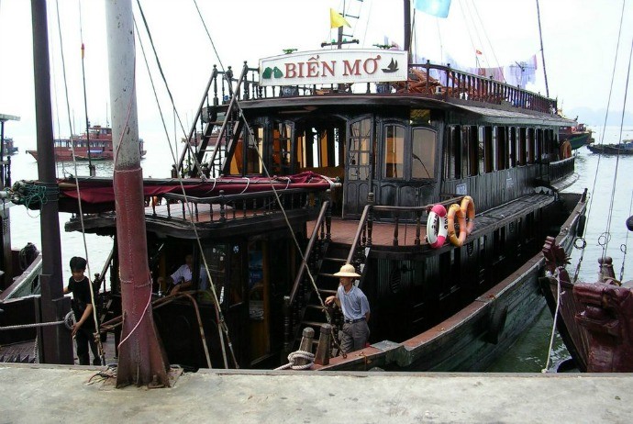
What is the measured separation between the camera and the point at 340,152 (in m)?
13.8

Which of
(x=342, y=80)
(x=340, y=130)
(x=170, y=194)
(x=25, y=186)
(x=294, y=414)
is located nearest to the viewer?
(x=294, y=414)

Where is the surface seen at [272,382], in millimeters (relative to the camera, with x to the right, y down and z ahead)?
(-414, 1616, 5625)

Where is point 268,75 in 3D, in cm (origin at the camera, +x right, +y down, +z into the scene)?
(-94, -267, 1162)

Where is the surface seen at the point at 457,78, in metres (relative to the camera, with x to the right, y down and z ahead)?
(2.91, -2.76, 12.25)

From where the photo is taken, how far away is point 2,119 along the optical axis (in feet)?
45.5

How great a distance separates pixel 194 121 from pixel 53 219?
221 inches

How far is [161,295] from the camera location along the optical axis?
836 cm

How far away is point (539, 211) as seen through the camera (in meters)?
18.5

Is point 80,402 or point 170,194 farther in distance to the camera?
point 170,194

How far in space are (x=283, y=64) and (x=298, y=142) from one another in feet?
6.67

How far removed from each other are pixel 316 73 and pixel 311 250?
385 cm

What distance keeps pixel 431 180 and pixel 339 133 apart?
3384 mm

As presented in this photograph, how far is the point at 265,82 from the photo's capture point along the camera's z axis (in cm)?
1170

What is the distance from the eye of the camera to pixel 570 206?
75.8 ft

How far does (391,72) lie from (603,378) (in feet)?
21.2

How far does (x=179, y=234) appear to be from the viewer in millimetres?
7234

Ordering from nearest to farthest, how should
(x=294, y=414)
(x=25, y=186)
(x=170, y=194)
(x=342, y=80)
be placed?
(x=294, y=414) < (x=25, y=186) < (x=170, y=194) < (x=342, y=80)

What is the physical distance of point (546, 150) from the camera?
21219 millimetres

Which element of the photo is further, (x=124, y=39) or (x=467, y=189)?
(x=467, y=189)

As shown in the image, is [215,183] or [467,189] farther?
[467,189]

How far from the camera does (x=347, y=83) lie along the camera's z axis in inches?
432

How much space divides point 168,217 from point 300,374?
9.24 feet
